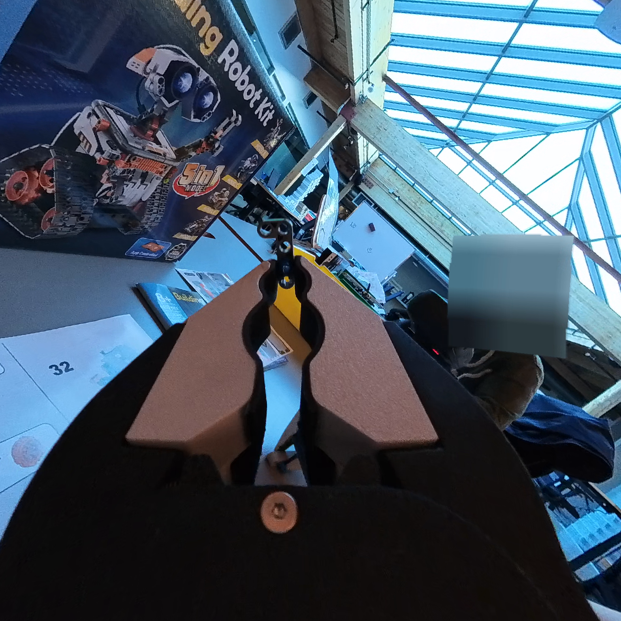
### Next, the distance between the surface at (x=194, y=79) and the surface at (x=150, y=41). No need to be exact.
4 cm

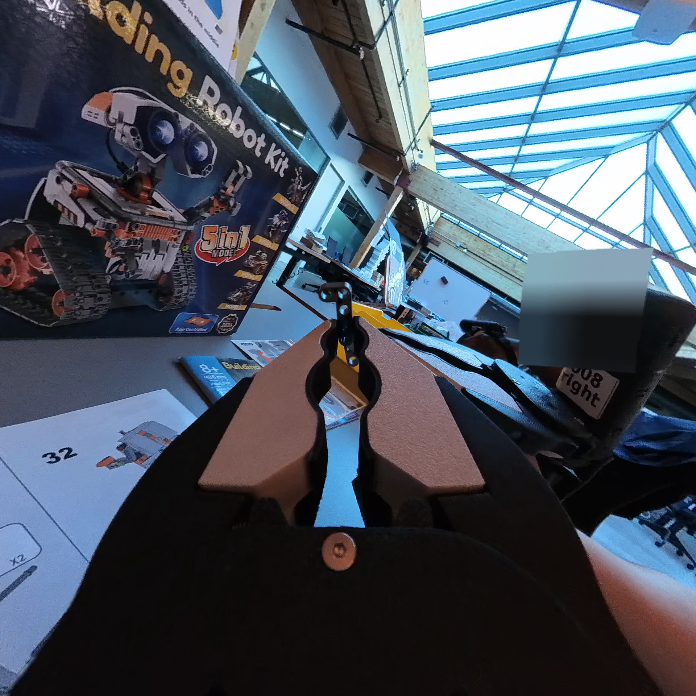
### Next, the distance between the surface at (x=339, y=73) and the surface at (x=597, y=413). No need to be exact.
634 cm

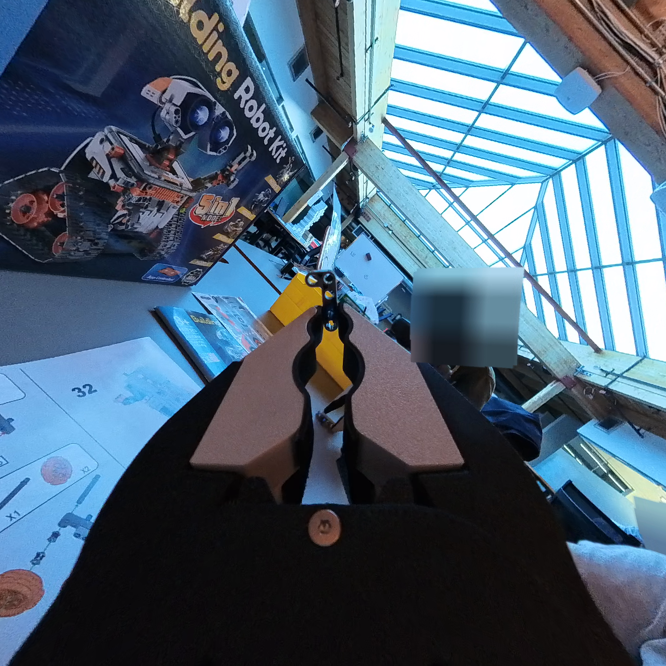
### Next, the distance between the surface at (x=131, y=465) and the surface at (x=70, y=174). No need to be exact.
20 cm

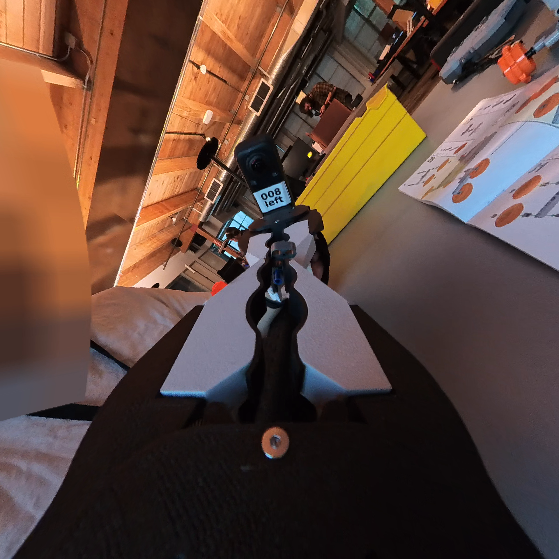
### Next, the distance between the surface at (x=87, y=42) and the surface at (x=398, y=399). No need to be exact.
360 cm

